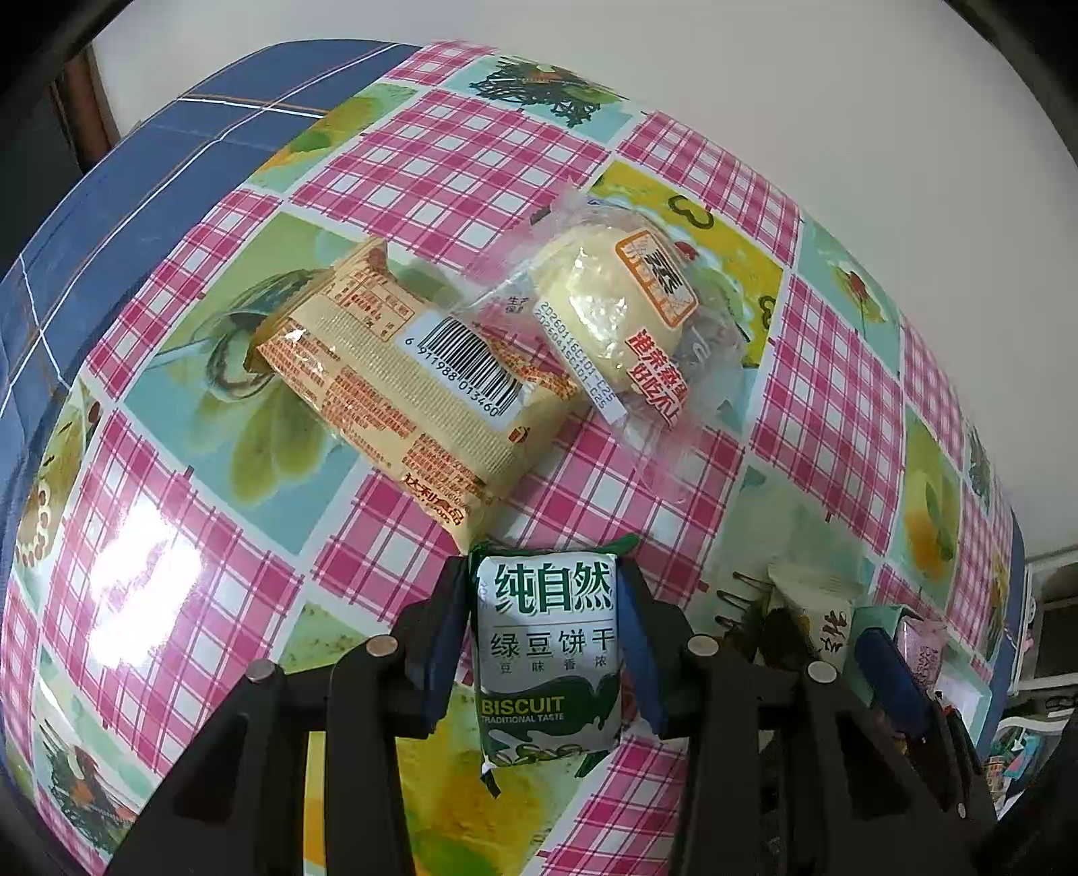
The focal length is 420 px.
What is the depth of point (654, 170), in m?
0.18
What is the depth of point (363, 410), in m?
0.11
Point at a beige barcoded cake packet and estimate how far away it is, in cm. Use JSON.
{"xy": [403, 384], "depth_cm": 10.8}
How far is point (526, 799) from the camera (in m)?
0.11
